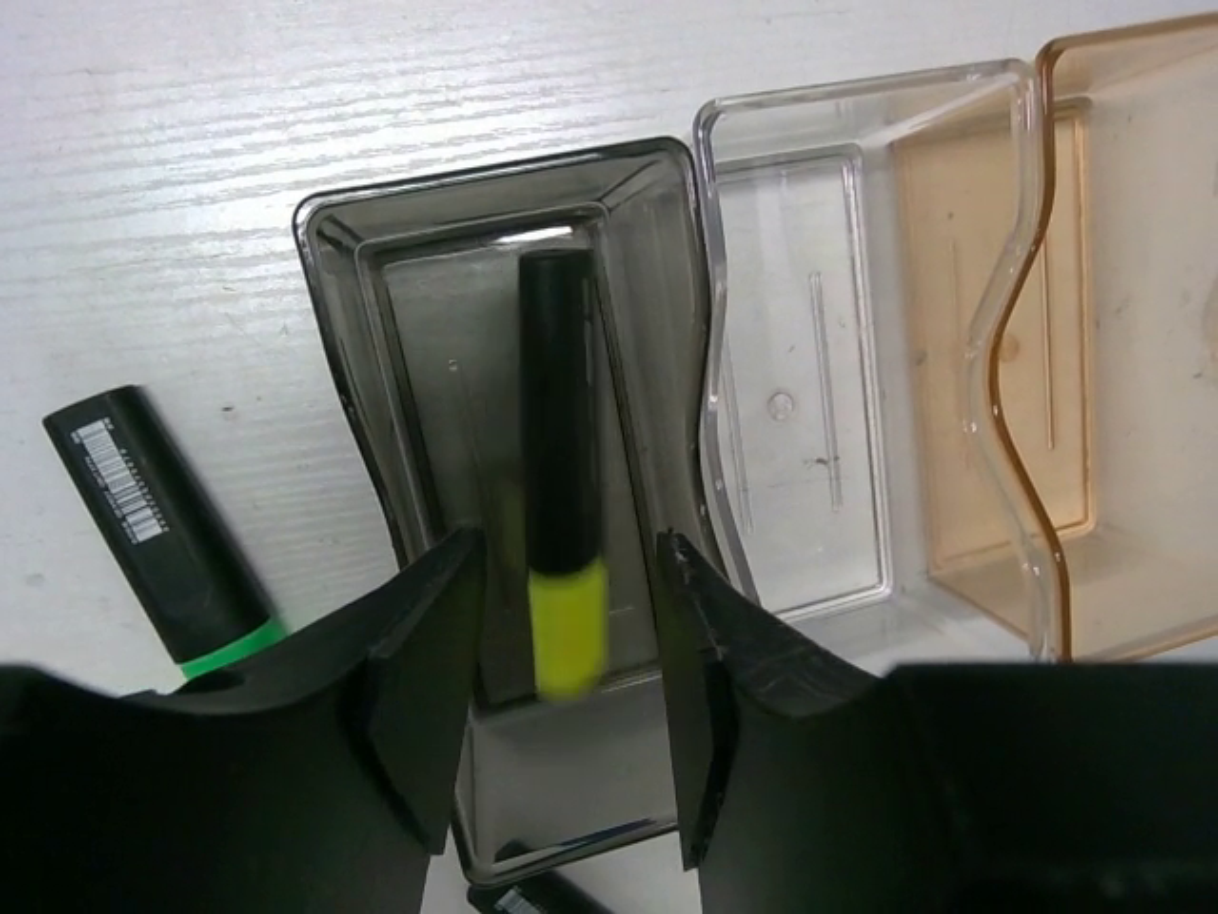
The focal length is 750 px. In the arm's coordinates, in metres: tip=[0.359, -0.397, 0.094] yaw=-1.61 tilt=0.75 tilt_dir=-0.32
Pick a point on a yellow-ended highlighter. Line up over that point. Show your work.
Yellow-ended highlighter: at (564, 478)
Spot straight below the gripper: (526, 493)
Gap right in the image: about 0.009 m
Gap up in the image: about 0.004 m
Image right, in the arm's axes = (cos(yaw), sin(yaw)) = (cos(-1.61), sin(-1.61)) = (-0.039, -0.999)
Image up, in the arm's axes = (-sin(yaw), cos(yaw)) = (0.999, -0.039)
Move = gap right * image right + gap up * image up = 0.009 * (-0.039, -0.999) + 0.004 * (0.999, -0.039) = (0.004, -0.009) m
Target = tip + move = (0.359, -0.397) + (0.004, -0.009) = (0.363, -0.406) m
Distance to move = sqrt(0.004^2 + (-0.009)^2) = 0.010 m
Lined up before moving (within 0.02 m)? 0.010 < 0.02, so yes
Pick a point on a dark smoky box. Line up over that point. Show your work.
Dark smoky box: at (343, 364)
Spot straight below the gripper: (526, 493)
Gap right in the image: about -0.042 m
Gap up in the image: about 0.036 m
Image right, in the arm's axes = (cos(yaw), sin(yaw)) = (cos(-1.61), sin(-1.61)) = (-0.039, -0.999)
Image up, in the arm's axes = (-sin(yaw), cos(yaw)) = (0.999, -0.039)
Move = gap right * image right + gap up * image up = -0.042 * (-0.039, -0.999) + 0.036 * (0.999, -0.039) = (0.038, 0.041) m
Target = tip + move = (0.359, -0.397) + (0.038, 0.041) = (0.397, -0.356) m
Distance to move = sqrt(0.038^2 + 0.041^2) = 0.056 m
Lined up before moving (within 0.02 m)? 0.056 >= 0.02, so no
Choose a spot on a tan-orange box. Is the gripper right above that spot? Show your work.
Tan-orange box: at (1085, 381)
Spot straight below the gripper: (526, 493)
Gap right in the image: about 0.198 m
Gap up in the image: about 0.026 m
Image right, in the arm's axes = (cos(yaw), sin(yaw)) = (cos(-1.61), sin(-1.61)) = (-0.039, -0.999)
Image up, in the arm's axes = (-sin(yaw), cos(yaw)) = (0.999, -0.039)
Move = gap right * image right + gap up * image up = 0.198 * (-0.039, -0.999) + 0.026 * (0.999, -0.039) = (0.018, -0.199) m
Target = tip + move = (0.359, -0.397) + (0.018, -0.199) = (0.377, -0.596) m
Distance to move = sqrt(0.018^2 + (-0.199)^2) = 0.200 m
Lined up (within 0.02 m)? 0.200 >= 0.02, so no
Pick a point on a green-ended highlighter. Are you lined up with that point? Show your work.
Green-ended highlighter: at (164, 524)
Spot straight below the gripper: (526, 493)
Gap right in the image: about -0.094 m
Gap up in the image: about -0.006 m
Image right, in the arm's axes = (cos(yaw), sin(yaw)) = (cos(-1.61), sin(-1.61)) = (-0.039, -0.999)
Image up, in the arm's axes = (-sin(yaw), cos(yaw)) = (0.999, -0.039)
Move = gap right * image right + gap up * image up = -0.094 * (-0.039, -0.999) + (-0.006) * (0.999, -0.039) = (-0.002, 0.094) m
Target = tip + move = (0.359, -0.397) + (-0.002, 0.094) = (0.357, -0.303) m
Distance to move = sqrt((-0.002)^2 + 0.094^2) = 0.094 m
Lined up (within 0.02 m)? 0.094 >= 0.02, so no
